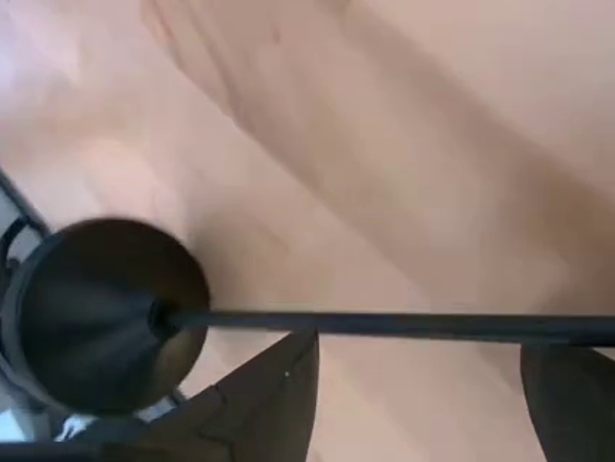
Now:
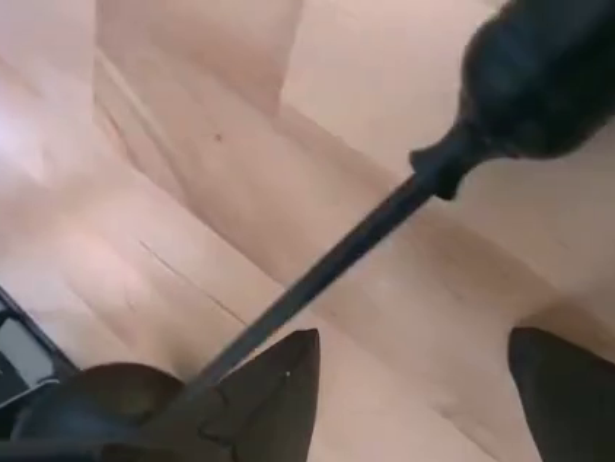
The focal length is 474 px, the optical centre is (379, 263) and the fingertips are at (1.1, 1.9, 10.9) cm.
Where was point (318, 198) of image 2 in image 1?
[377, 112]
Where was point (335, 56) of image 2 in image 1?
out of view
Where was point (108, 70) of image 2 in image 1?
out of view
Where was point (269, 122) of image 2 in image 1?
[336, 21]
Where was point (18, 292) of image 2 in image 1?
[38, 200]
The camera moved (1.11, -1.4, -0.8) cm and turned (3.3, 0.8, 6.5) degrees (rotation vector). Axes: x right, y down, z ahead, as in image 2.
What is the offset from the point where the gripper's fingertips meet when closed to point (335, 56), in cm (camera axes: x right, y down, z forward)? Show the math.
Same point in image 1: out of view, so can't triangulate
Estimated depth ≈ 11.1 cm
Right of the camera = (x - centre x) × depth / focal length = (335 - 379) × 11.1 / 474 = -1.0 cm
Down from the camera = (y - centre y) × depth / focal length = (56 - 263) × 11.1 / 474 = -4.8 cm
Offset = (right, down, depth) - fingertips = (-1.0, -4.8, 11.1) - (1.1, 1.9, 10.9) = (-2.1, -6.7, 0.2) cm
Would closing now pinch that exact spot? no
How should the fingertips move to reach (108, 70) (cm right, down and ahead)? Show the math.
Same point in image 1: out of view, so can't triangulate
Estimated depth ≈ 15.7 cm
Right of the camera ≈ -9.1 cm
Down from the camera ≈ -6.5 cm
Offset = (right, down, depth) - fingertips = (-9.1, -6.5, 15.7) - (1.1, 1.9, 10.9) = (-10.2, -8.4, 4.8) cm
Would closing now pinch that exact spot? no
